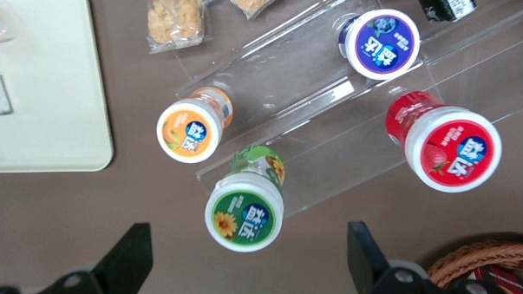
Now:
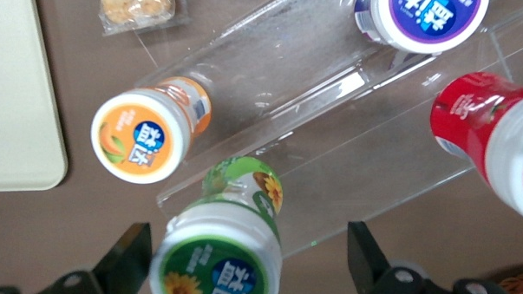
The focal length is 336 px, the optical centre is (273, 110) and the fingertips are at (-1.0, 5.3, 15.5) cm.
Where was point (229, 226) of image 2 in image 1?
[253, 185]
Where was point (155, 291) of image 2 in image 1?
[208, 224]
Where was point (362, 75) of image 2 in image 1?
[343, 88]
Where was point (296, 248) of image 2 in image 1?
[293, 211]
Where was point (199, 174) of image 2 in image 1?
[226, 158]
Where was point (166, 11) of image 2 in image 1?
[198, 36]
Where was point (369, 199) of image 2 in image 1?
[345, 176]
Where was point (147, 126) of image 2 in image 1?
[195, 124]
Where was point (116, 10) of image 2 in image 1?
[160, 34]
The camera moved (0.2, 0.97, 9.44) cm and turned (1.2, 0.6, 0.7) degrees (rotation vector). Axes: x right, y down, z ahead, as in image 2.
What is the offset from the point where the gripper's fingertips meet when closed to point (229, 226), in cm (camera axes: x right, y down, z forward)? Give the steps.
Same point in image 1: (253, 185)
Lens distortion: small
Corrected for the turn = (253, 185) rotated by (-1.2, -0.6, -0.7) degrees = (250, 193)
Parallax in y = 193 − 226 = -33 px
Pixels from centre = 193 − 110 = 83 px
Depth = (focal length × move down − pixels from centre × move ahead) ÷ parallax = (336 × 0.97 − 83 × 9.44) ÷ (-33) = (325.92 − 783.52) ÷ (-33) = -457.6 ÷ (-33) = 13.9 cm
Right of the camera = (x − centre x) × depth ÷ focal length = (229 − 273) × 13.9 ÷ 336 = -1.8 cm
Down from the camera = (y − centre y) × depth ÷ focal length = (226 − 110) × 13.9 ÷ 336 = 4.8 cm
From the fingertips = (right, down, depth) − fingertips = (-1.8, 4.8, 13.9) − (-1.0, 5.3, 15.5) = (-0.8, -0.5, -1.6) cm
Would the fingertips close on that exact spot? yes
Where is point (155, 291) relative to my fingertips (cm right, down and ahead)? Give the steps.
Same point in image 1: (208, 224)
Lens distortion: small
Corrected for the turn = (208, 224) rotated by (-1.2, -0.6, -0.7) degrees = (205, 233)
Parallax in y = 233 − 291 = -58 px
Pixels from centre = 233 − 110 = 123 px
Depth = (focal length × move down − pixels from centre × move ahead) ÷ parallax = (336 × 0.97 − 123 × 9.44) ÷ (-58) = (325.92 − 1161.12) ÷ (-58) = -835.2 ÷ (-58) = 14.4 cm
Right of the camera = (x − centre x) × depth ÷ focal length = (155 − 273) × 14.4 ÷ 336 = -5.1 cm
Down from the camera = (y − centre y) × depth ÷ focal length = (291 − 110) × 14.4 ÷ 336 = 7.8 cm
From the fingertips = (right, down, depth) − fingertips = (-5.1, 7.8, 14.4) − (-1.0, 5.3, 15.5) = (-4.1, 2.5, -1.1) cm
Would the fingertips close on that exact spot? no
